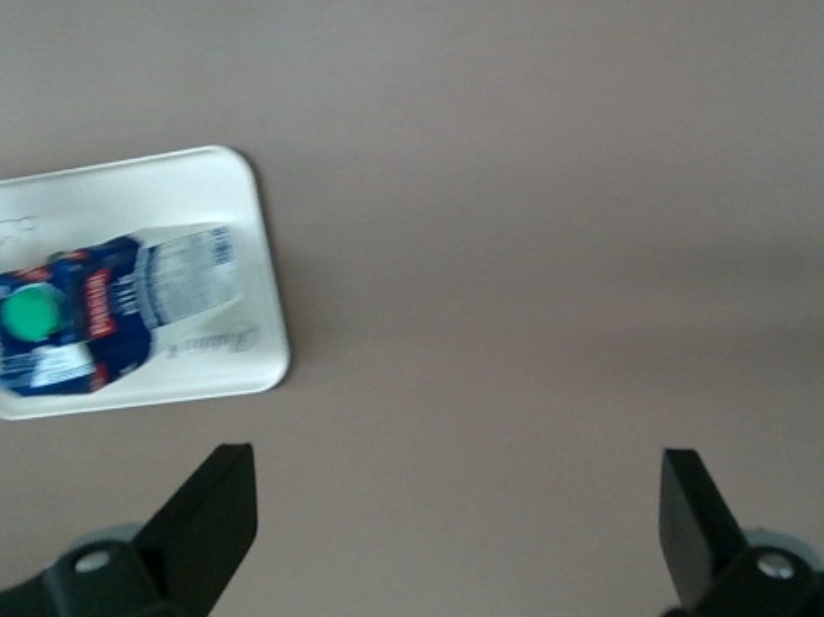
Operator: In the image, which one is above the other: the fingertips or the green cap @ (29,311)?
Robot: The green cap @ (29,311).
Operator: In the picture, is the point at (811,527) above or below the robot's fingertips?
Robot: Below.
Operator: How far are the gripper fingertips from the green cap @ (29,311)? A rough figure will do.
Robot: Approx. 0.38 meters.
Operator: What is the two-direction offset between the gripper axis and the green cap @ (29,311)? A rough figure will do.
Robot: 0.28 meters left and 0.03 meters down.
